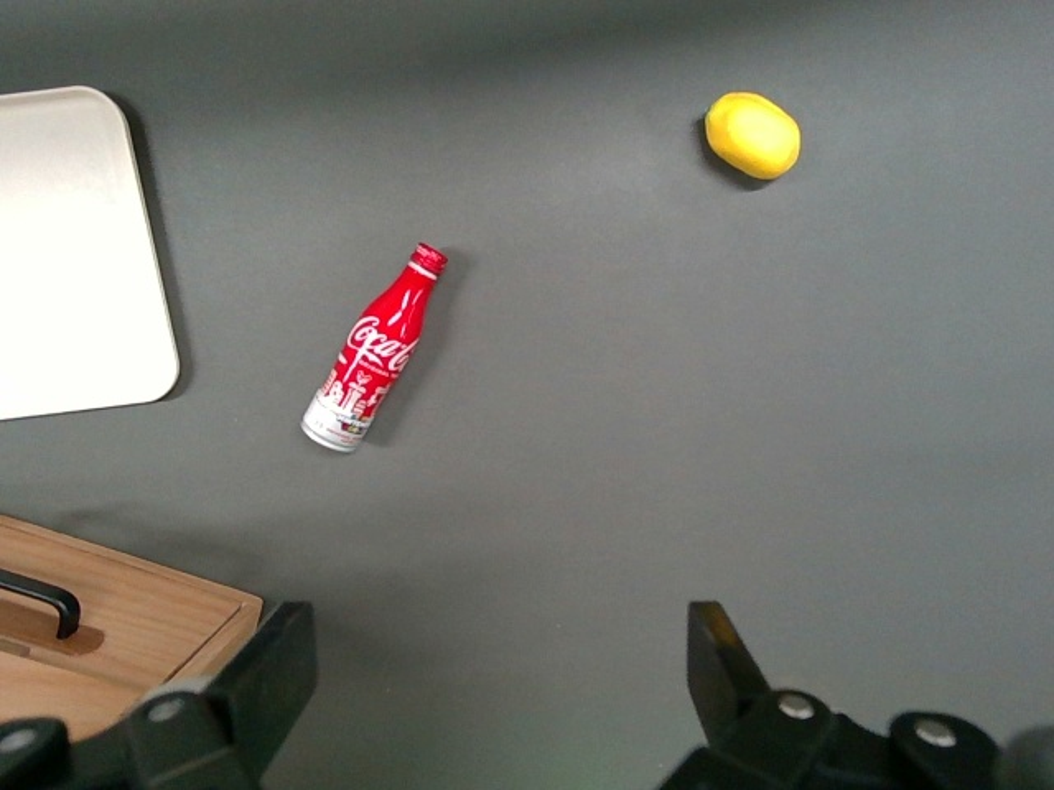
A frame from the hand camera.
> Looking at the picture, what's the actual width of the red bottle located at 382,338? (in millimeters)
roughly 52 millimeters
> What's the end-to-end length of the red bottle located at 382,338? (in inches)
roughly 7.5 inches
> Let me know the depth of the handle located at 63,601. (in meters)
roughly 0.455 meters
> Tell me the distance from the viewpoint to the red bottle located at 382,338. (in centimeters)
roughly 51.4 centimeters
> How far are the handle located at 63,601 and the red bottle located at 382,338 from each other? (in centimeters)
roughly 30.0 centimeters
